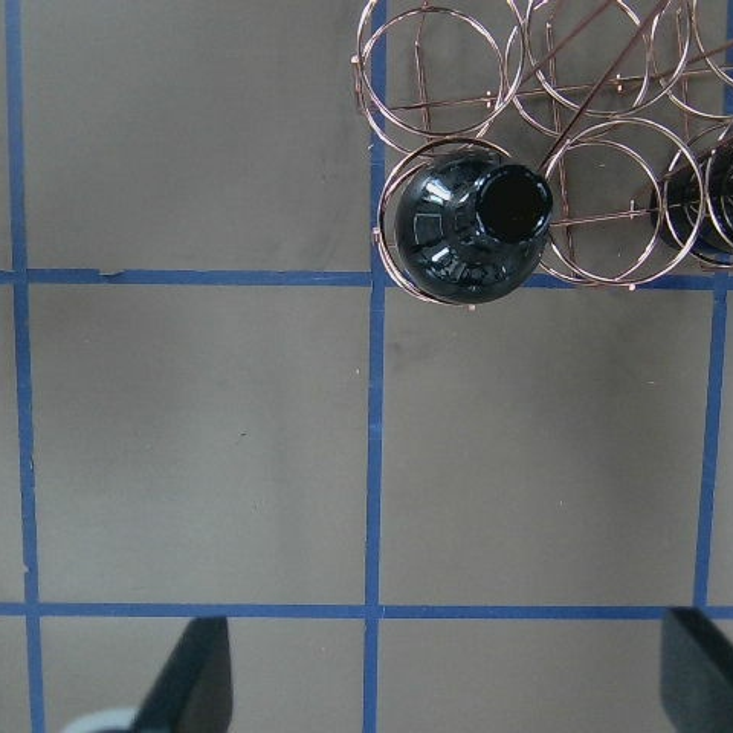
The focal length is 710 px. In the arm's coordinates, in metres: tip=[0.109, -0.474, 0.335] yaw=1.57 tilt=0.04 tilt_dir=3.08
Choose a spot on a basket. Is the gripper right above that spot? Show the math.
Basket: at (585, 93)
Spot straight below the gripper: (406, 423)
Error right in the picture ≈ 0.124 m
Error up in the picture ≈ 0.222 m
Picture right, in the arm's axes = (cos(yaw), sin(yaw)) = (cos(1.57), sin(1.57)) = (0.001, 1.000)
Picture up, in the arm's axes = (-sin(yaw), cos(yaw)) = (-1.000, 0.001)
Move = error right * picture right + error up * picture up = 0.124 * (0.001, 1.000) + 0.222 * (-1.000, 0.001) = (-0.222, 0.124) m
Target = tip + move = (0.109, -0.474) + (-0.222, 0.124) = (-0.113, -0.350) m
Distance to move = sqrt((-0.222)^2 + 0.124^2) = 0.254 m
Lined up (within 0.02 m)? 0.254 >= 0.02, so no
